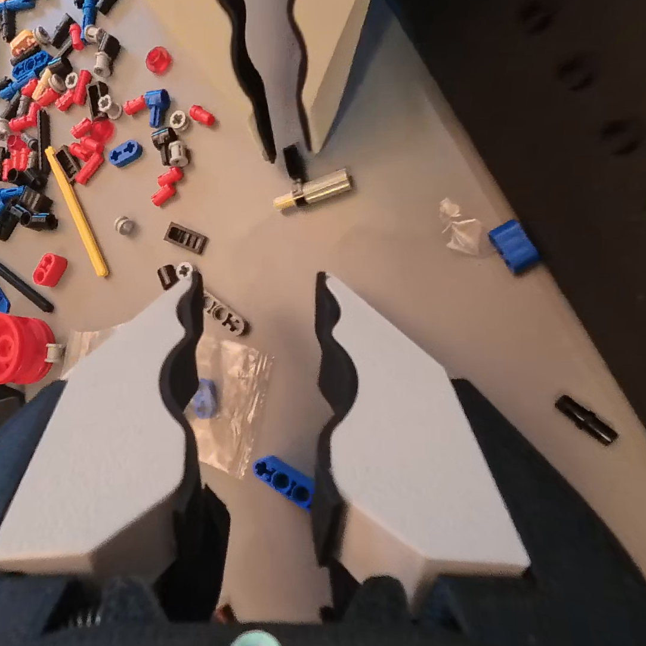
the yellow axle at (76, 210) z-depth (m): 0.201
the red wheel at (6, 346) z-depth (m): 0.195
the blue bent beam at (282, 482) z-depth (m): 0.165
